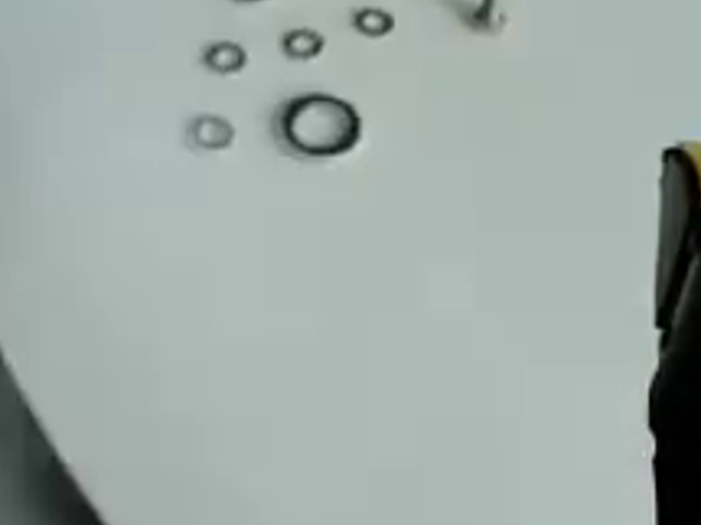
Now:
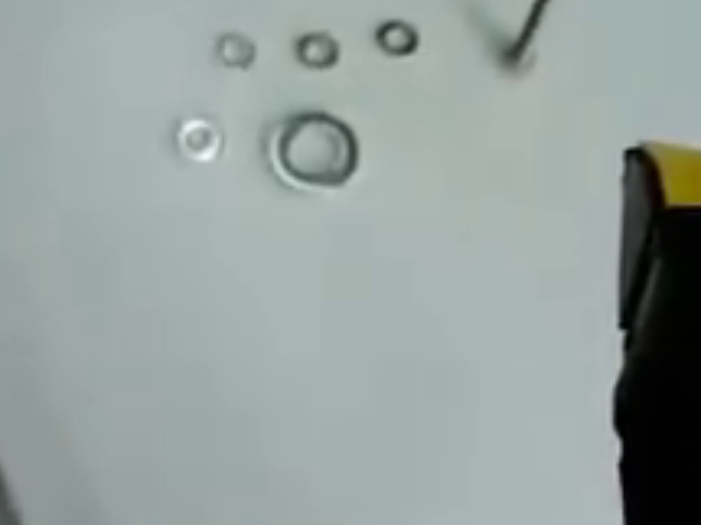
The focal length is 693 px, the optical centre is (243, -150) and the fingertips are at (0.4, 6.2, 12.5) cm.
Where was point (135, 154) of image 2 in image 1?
[150, 155]
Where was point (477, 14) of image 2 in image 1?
out of view
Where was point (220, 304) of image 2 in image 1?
[255, 274]
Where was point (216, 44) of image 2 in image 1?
[208, 52]
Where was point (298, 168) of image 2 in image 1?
[305, 143]
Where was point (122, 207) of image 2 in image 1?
[145, 202]
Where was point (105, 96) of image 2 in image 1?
[112, 110]
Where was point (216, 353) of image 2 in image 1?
[260, 319]
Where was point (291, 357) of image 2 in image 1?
[333, 310]
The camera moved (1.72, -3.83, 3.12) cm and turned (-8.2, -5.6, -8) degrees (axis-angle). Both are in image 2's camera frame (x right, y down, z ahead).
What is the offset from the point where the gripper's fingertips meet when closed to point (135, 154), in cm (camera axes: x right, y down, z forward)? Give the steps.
Match in image 1: (150, 155)
Lens distortion: large, but it mostly cancels out here
With the camera's turn undone = (150, 155) rotated by (8.2, 5.6, 8) degrees = (189, 31)
Parallax in y = 31 - 154 = -123 px
Pixels from centre = 31 - (-150) = 181 px
Depth = (focal length * move down - pixels from centre * move ahead) / parallax = (693 * (-3.83) - 181 * 3.12) / (-123) = (-2654.19 - 564.72) / (-123) = -3218.91 / (-123) = 26.2 cm
Right of the camera ≈ -4.4 cm
Down from the camera ≈ 12.4 cm
From the fingertips = (right, down, depth) - fingertips = (-4.4, 12.4, 26.2) - (0.4, 6.2, 12.5) = (-4.8, 6.2, 13.7) cm
Would closing now pinch that exact spot? no
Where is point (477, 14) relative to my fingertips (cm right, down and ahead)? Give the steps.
Match in image 1: out of view, so can't triangulate
Estimated depth ≈ 30.8 cm
Right of the camera ≈ 11.1 cm
Down from the camera ≈ 7.7 cm
From the fingertips = (right, down, depth) - fingertips = (11.1, 7.7, 30.8) - (0.4, 6.2, 12.5) = (10.7, 1.5, 18.3) cm
Would closing now pinch that exact spot? no
